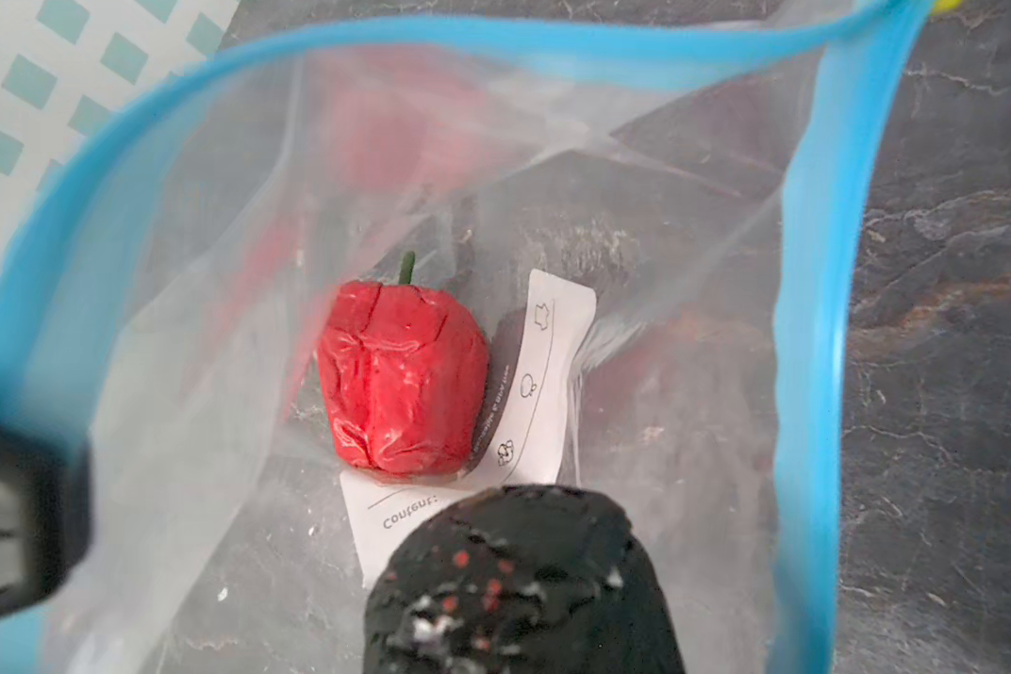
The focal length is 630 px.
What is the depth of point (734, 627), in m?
0.201
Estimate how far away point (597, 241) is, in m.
0.269
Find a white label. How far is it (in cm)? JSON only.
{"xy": [537, 449], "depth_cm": 25.5}
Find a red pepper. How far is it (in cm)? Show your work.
Position in the image: (405, 351)
Endpoints: (394, 285), (418, 475)
Size in the image = √((418 − 394)² + (475 − 285)²) = 192 px
Actual size ≈ 7.1 cm
Distance = focal length × actual size ÷ size in the image = 630 × 7.1 ÷ 192 = 23.3 cm
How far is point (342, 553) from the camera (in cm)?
30.3
